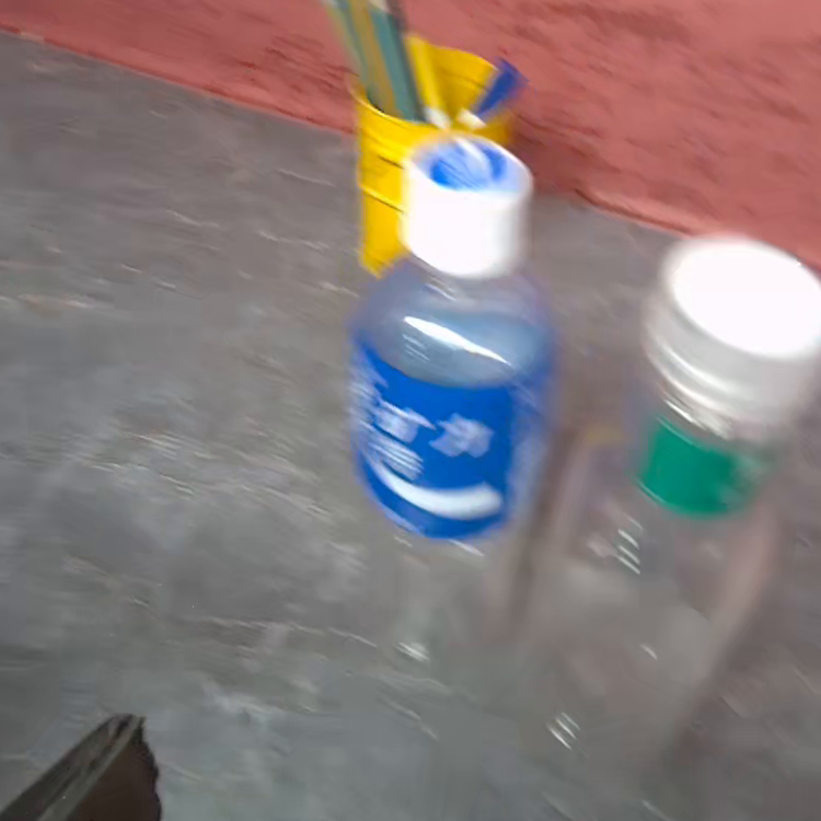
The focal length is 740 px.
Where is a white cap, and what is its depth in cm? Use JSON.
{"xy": [469, 182], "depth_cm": 18.4}
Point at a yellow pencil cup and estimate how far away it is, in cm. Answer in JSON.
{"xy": [389, 137], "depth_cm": 40.3}
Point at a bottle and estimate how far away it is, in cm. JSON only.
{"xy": [659, 529], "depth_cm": 20.2}
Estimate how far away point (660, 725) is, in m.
0.30
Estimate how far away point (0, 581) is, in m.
0.32
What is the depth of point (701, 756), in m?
0.29
